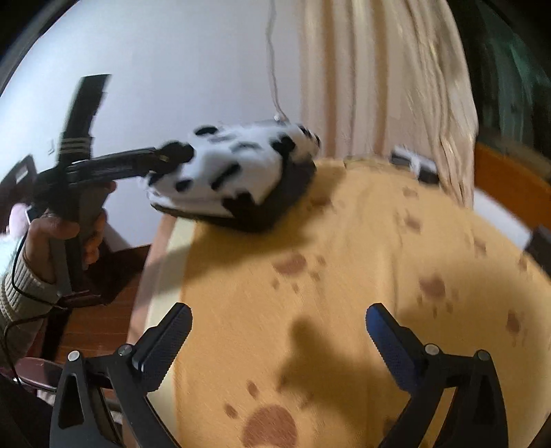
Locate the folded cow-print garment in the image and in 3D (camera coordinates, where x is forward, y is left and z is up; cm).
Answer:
[241, 172], at (23.8, 4.5, 8.1)

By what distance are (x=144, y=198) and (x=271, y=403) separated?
1.285 m

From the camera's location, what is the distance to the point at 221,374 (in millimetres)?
144

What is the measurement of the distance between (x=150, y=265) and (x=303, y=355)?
23.1 cm

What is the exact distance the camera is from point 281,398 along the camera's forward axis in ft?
0.418

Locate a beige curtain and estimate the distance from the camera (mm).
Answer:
[379,76], 480 mm

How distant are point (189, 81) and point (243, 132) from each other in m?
0.889

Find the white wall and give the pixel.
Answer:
(155, 69)

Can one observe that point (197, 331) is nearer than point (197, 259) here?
Yes

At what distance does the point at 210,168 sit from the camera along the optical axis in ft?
0.784

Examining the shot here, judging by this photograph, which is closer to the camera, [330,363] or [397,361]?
[397,361]

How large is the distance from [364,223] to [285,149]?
167 mm

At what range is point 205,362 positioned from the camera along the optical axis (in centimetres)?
15.2

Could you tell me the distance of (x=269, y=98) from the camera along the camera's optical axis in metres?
0.931

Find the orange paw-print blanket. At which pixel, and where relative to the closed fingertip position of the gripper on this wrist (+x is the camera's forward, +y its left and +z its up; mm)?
(344, 276), offset (100, -73, -3)

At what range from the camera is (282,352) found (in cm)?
16.1

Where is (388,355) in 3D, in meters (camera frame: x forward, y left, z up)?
(0.077, -0.049, -0.052)

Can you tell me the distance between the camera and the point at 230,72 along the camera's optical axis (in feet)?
2.607

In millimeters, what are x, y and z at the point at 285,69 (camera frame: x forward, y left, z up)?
(837, -32, 903)

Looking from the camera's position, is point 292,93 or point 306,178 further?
point 292,93

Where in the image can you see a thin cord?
(272, 59)

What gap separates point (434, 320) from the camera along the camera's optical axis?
0.548 ft
